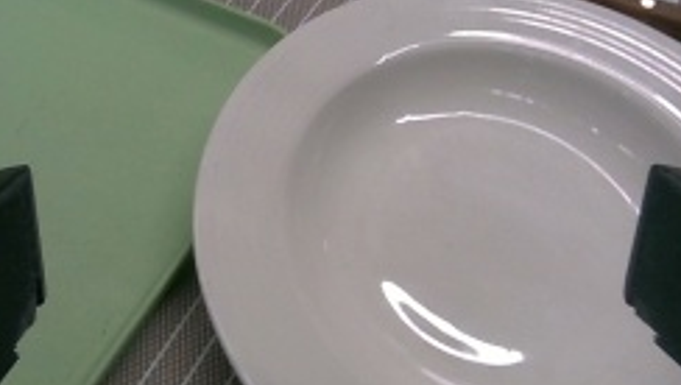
What is the distance between the camera and the round white ceramic plate seen at (506, 235)?
Answer: ~0.234 metres.
What is the distance between the camera and the surface at (146, 182)?
Answer: ~0.240 metres.
What is the distance between the camera and the surface at (358, 325)?
Answer: ~0.208 metres.
What is the distance between the camera and the surface at (113, 93)?
Answer: ~0.262 metres.
What is the distance between the camera and the surface at (174, 15)?
Answer: ~0.288 metres.
What is the distance between the camera and the surface at (411, 255)?
Answer: ~0.226 metres.
If you measured from the camera, would the surface at (590, 110) or the surface at (341, 299) be closer?
Answer: The surface at (341, 299).
